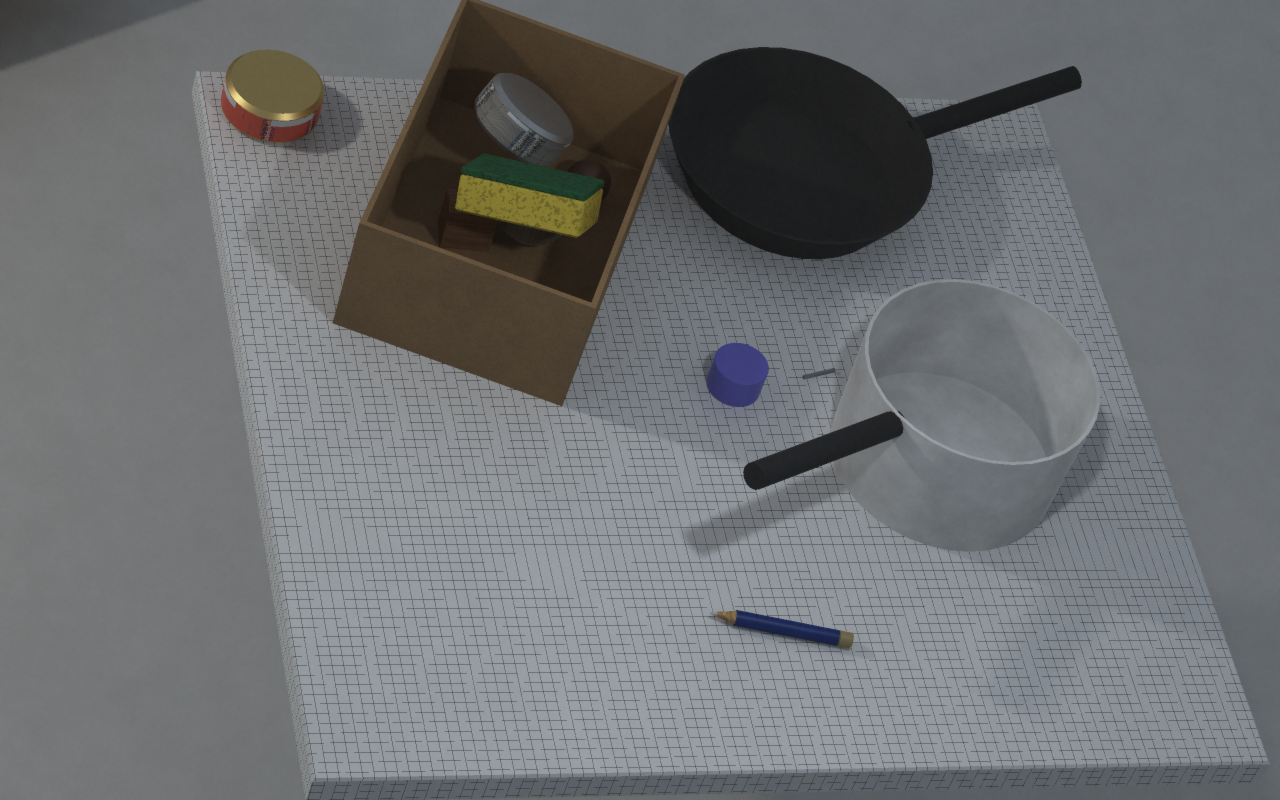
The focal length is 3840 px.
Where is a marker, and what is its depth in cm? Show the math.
Pixel: (787, 628)
Opposite edges: (710, 612), (852, 640)
Apparent size = sqrt((852 - 710)^2 + (640 - 612)^2) = 145 px
Real size: about 11.5 cm
Depth = focal length * real size / apparent size = 3840 * 11.5 / 145 = 304.6 cm
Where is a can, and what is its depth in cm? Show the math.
Pixel: (523, 119)
Opposite edges: (485, 87), (561, 152)
Apparent size = sqrt((561 - 485)^2 + (152 - 87)^2) = 100 px
Real size: about 8.4 cm
Depth = focal length * real size / apparent size = 3840 * 8.4 / 100 = 322.6 cm
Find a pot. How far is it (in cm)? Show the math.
Pixel: (966, 401)
Opposite edges: (873, 516), (1046, 311)
Apparent size = sqrt((1046 - 873)^2 + (516 - 311)^2) = 268 px
Real size: about 23.0 cm
Depth = focal length * real size / apparent size = 3840 * 23.0 / 268 = 329.6 cm
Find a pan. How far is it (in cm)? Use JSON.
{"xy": [816, 147], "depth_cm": 341.6}
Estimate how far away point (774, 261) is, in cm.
331.4
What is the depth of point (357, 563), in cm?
298.2
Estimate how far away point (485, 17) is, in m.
3.27
